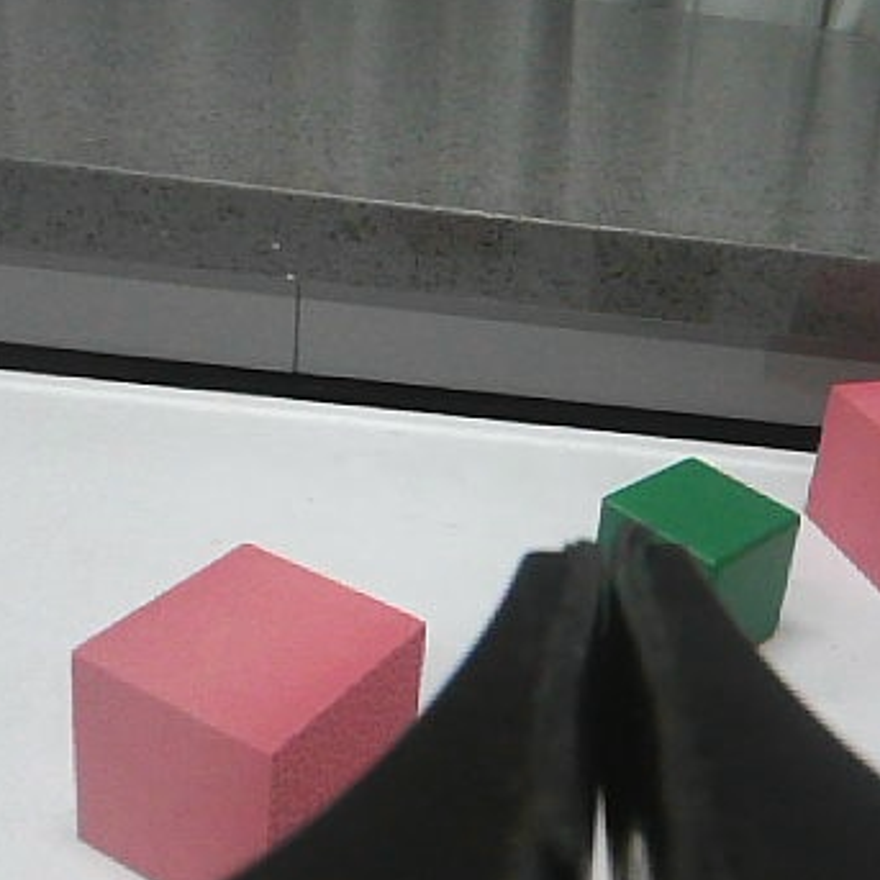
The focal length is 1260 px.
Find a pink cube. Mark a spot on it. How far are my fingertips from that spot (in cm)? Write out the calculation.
Where the fingertips would meet: pixel (597, 702), depth ≈ 11.6 cm
Pink cube: pixel (245, 714), depth ≈ 29.0 cm
Forward = object depth - fingertip depth = 29.0 - 11.6 = 17.4 cm
Right of the fingertips ≈ -8.1 cm
Down from the fingertips ≈ 5.2 cm
Total distance = √(forward² + right² + down²) = √(17.4² + (-8.1)² + 5.2²) = 19.9 cm
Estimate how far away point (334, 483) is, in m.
0.496
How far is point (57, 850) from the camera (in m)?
0.323
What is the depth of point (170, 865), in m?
0.310
